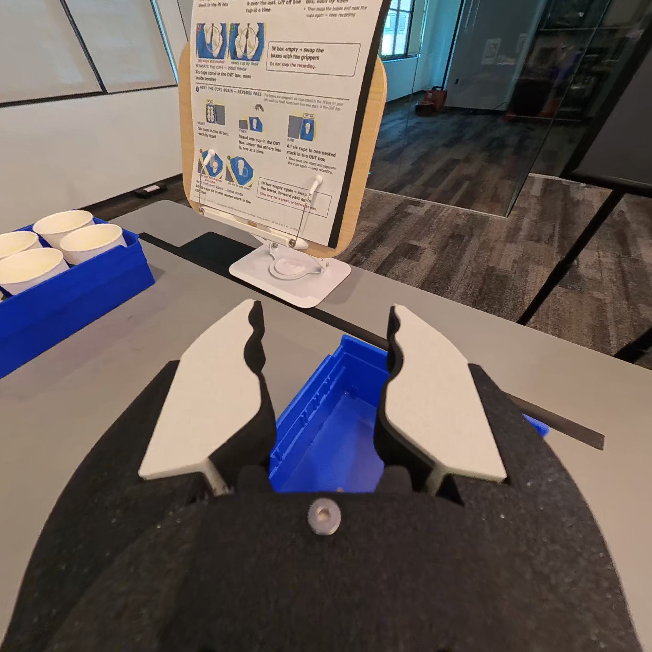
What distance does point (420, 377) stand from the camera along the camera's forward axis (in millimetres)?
83

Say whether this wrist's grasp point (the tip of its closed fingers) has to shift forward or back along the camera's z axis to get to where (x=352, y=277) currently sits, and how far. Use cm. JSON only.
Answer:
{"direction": "forward", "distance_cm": 42.3}

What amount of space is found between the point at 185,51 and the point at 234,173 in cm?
17.6

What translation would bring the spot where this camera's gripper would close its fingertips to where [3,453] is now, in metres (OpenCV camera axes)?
(-0.387, 0.164, 0.186)

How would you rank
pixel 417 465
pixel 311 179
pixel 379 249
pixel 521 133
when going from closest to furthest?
pixel 417 465, pixel 311 179, pixel 379 249, pixel 521 133

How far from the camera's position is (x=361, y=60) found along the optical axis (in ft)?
0.957

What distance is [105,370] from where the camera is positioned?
410 mm

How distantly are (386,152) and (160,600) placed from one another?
4.433 m

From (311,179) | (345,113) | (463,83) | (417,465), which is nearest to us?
(417,465)

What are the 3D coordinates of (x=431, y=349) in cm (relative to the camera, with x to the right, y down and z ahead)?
(3.7, 0.8, 9.5)

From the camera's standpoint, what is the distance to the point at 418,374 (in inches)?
3.34

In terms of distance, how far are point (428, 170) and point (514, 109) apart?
2.965 meters

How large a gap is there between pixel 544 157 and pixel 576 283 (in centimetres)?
276.0

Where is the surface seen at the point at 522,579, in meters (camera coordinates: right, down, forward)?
(0.030, 0.039, 0.042)

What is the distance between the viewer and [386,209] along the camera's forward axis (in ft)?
7.981

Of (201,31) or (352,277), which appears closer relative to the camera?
(201,31)

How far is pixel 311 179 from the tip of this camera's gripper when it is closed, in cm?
28.9

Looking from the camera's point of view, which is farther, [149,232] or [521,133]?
[521,133]

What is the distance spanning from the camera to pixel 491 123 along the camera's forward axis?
4646mm

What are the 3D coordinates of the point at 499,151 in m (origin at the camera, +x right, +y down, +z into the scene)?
(2.287, -2.296, 3.608)

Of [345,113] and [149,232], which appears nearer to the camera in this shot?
[345,113]

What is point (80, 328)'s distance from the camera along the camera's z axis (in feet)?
1.532

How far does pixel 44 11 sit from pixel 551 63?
19.305 feet

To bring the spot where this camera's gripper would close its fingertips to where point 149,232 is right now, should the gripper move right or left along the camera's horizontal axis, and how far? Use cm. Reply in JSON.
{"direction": "left", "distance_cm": 44.7}

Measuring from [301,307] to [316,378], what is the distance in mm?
239

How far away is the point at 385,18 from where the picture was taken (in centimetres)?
27.3

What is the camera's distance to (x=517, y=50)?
162.37 inches
